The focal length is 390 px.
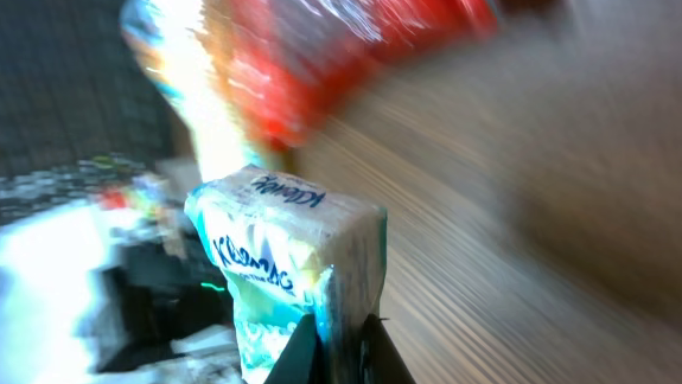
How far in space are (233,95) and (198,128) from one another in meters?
0.097

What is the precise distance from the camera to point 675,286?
0.295 feet

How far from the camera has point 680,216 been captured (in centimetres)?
8.5

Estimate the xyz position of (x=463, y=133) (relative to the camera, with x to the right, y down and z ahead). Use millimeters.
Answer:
(41, -20, 130)

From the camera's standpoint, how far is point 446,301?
0.532ft

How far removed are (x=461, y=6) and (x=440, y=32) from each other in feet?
0.039

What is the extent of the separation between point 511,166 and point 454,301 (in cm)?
6.6

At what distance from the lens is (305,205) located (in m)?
0.092

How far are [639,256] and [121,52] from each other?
55.2 centimetres

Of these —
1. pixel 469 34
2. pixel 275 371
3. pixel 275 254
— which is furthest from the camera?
pixel 469 34

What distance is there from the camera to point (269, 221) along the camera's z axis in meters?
0.088

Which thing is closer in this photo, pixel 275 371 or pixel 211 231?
pixel 275 371

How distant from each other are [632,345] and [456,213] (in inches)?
2.51

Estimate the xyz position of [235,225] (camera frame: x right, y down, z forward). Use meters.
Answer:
(-0.026, 0.008, 0.095)

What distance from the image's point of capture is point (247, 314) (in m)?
0.111

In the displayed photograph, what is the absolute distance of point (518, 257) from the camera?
0.125m

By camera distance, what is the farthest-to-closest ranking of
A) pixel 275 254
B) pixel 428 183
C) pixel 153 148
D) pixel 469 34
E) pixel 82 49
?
pixel 153 148 > pixel 82 49 > pixel 428 183 > pixel 469 34 > pixel 275 254

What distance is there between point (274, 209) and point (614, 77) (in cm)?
8.5

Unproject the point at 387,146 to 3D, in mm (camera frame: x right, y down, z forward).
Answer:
(20, -20, 166)

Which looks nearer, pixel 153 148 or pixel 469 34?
pixel 469 34

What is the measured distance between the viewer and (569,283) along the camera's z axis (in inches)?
4.43

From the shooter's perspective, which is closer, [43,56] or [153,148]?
[43,56]

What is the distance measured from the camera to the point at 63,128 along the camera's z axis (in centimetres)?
48.0
